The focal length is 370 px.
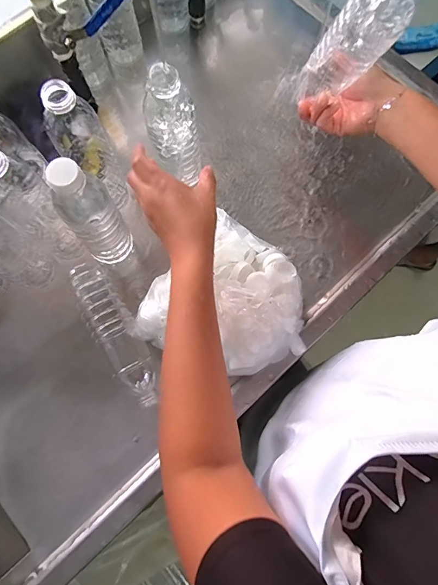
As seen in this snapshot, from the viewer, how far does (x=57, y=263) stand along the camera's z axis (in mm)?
545

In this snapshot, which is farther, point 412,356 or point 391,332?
point 391,332

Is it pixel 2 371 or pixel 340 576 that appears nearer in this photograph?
pixel 340 576

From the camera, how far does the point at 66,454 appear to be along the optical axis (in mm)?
490

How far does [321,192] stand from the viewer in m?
0.58

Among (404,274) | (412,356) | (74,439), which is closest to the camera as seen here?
(412,356)

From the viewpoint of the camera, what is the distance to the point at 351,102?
49.6 centimetres

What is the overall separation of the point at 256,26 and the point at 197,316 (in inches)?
30.56

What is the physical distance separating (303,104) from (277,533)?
1.615 feet

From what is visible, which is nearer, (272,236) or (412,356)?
(412,356)

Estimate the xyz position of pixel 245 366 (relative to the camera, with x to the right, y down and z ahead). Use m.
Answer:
(0.032, 0.091, 0.447)

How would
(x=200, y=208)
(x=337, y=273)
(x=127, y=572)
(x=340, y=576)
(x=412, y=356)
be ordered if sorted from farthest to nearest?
(x=127, y=572)
(x=337, y=273)
(x=200, y=208)
(x=412, y=356)
(x=340, y=576)

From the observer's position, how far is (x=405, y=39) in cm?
67.8

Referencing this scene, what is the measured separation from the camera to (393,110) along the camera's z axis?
0.45 meters

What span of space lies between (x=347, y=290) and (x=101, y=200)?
35.7cm

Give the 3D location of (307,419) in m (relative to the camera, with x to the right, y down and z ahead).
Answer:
(0.086, 0.124, 0.355)

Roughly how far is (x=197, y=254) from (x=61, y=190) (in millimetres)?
142

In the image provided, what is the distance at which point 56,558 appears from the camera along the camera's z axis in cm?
44.3

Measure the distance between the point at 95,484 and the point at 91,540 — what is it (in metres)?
0.06

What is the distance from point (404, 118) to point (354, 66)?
8.5cm

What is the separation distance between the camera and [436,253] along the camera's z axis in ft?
4.64

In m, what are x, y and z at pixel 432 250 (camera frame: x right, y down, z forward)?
(0.814, -0.158, 1.417)

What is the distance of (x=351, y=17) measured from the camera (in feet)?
1.19
